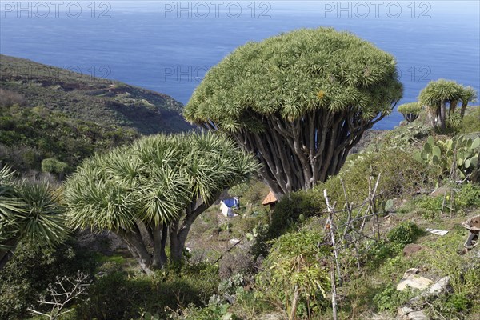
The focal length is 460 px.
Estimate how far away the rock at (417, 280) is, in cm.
500.4
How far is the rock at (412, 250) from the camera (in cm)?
596.5
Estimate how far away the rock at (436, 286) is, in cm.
469.1
